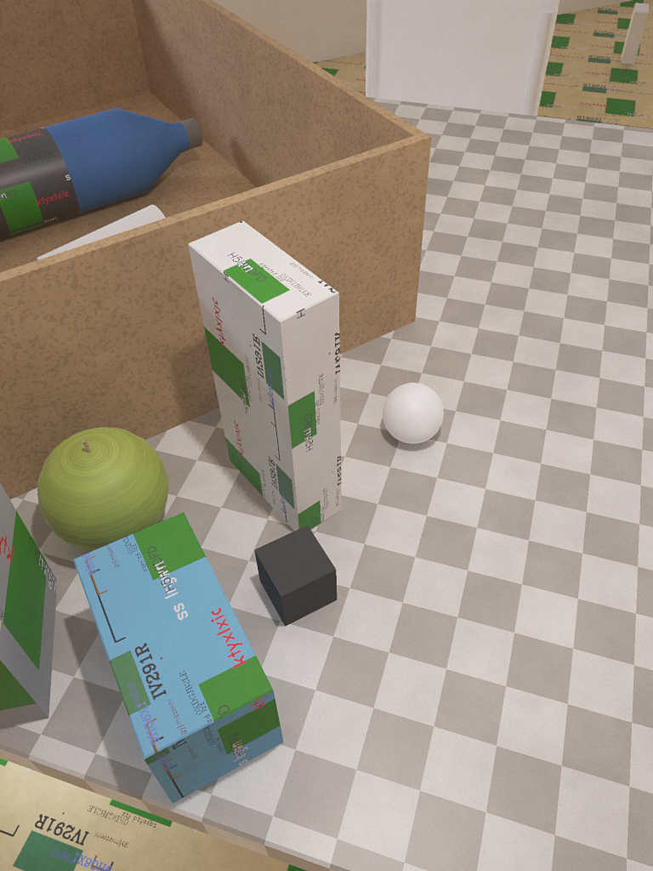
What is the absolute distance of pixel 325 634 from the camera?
44.5 centimetres

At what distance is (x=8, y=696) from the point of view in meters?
0.385

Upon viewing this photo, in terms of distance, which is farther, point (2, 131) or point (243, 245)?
point (2, 131)

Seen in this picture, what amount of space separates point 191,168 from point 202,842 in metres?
1.069

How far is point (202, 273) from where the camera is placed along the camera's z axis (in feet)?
1.323

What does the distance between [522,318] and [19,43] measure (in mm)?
692

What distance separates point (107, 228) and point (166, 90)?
40.7 centimetres

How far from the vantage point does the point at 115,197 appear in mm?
760

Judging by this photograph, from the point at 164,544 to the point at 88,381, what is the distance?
0.492ft

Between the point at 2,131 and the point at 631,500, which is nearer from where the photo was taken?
the point at 631,500

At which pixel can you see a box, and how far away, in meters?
(274, 369), 0.387 meters

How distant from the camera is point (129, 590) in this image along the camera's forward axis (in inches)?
15.20

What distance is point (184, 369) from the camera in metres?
0.532

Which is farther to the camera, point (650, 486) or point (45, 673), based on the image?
point (650, 486)

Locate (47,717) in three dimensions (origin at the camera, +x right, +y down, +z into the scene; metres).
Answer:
(-0.161, 0.163, 0.413)

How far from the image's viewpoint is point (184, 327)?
19.99 inches

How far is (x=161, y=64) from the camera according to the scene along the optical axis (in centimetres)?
90.0

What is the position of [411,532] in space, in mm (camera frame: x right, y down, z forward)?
(59, 67, 494)
